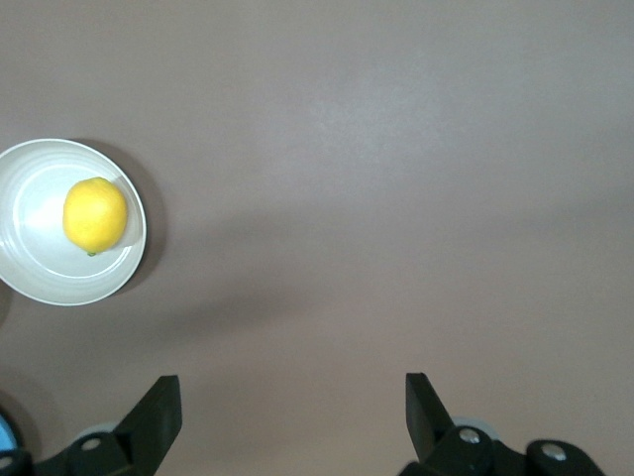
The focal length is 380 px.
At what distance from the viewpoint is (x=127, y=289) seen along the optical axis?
489mm

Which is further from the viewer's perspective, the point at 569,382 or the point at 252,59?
the point at 569,382

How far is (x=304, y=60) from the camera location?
0.45m

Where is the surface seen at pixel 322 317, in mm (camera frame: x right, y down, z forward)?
(4, 102, 502)

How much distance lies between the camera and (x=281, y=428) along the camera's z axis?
1.724ft

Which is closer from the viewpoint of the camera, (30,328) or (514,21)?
(514,21)

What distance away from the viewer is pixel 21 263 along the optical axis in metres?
0.46

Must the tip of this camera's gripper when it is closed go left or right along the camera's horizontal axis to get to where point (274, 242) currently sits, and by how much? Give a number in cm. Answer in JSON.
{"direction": "left", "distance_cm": 4.5}

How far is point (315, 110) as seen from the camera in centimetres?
46.2

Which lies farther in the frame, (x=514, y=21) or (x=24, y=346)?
(x=24, y=346)

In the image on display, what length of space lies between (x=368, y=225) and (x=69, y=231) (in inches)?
13.40

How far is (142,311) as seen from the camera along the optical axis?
0.49 m

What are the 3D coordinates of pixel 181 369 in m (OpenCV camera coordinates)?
(-0.183, 0.172, 0.507)

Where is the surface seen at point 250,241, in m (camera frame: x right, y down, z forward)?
(-0.087, 0.002, 0.484)

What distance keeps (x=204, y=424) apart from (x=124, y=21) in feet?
1.70

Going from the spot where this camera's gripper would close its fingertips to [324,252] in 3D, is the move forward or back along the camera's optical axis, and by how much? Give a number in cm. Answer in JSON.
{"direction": "forward", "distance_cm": 32.6}

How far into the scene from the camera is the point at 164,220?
0.48 meters

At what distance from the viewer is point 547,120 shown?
1.551ft

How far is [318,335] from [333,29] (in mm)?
379

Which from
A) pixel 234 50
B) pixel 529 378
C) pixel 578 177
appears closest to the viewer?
pixel 234 50

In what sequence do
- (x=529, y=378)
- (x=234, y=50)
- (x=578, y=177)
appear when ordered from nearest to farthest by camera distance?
(x=234, y=50) < (x=578, y=177) < (x=529, y=378)

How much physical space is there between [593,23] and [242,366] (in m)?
0.61

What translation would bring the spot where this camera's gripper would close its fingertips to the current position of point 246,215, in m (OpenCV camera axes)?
(-0.080, -0.090, 0.315)

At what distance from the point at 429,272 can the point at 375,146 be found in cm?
17.5

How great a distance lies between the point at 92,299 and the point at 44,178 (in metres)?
0.16

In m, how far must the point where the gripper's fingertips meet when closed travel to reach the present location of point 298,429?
0.42

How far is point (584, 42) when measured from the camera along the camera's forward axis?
46.0 cm
